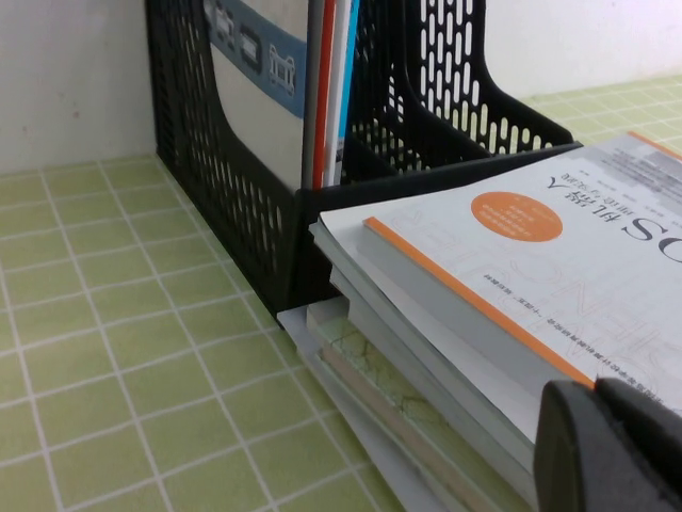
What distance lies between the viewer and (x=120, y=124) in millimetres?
591

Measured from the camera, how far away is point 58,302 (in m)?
0.446

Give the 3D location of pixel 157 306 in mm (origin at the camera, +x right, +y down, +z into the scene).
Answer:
(-130, 31, 455)

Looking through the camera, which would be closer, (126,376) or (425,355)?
(425,355)

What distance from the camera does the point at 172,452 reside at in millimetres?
363

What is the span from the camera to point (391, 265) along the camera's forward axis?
34.4 centimetres

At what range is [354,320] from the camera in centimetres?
38.5

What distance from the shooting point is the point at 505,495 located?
30.5 centimetres

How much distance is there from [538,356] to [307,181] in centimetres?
17.3

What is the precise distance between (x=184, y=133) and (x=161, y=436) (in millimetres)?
262

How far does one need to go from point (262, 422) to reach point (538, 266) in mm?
183

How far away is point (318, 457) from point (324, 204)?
0.149 m

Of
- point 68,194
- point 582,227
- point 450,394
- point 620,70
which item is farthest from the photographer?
point 620,70

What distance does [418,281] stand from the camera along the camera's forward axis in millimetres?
331

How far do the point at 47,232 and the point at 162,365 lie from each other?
0.172m

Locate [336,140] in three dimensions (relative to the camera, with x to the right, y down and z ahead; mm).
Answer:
(-4, -71, 376)

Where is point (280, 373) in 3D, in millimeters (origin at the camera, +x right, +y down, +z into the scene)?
(-40, 72, 419)

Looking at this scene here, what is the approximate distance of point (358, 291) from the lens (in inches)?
14.44

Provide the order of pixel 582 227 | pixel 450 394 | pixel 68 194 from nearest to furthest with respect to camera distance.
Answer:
pixel 450 394, pixel 582 227, pixel 68 194

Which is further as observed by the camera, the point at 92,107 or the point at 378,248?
the point at 92,107

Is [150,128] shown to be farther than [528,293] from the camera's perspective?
Yes

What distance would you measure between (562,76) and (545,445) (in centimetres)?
83.3

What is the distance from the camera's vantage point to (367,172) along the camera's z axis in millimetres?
603
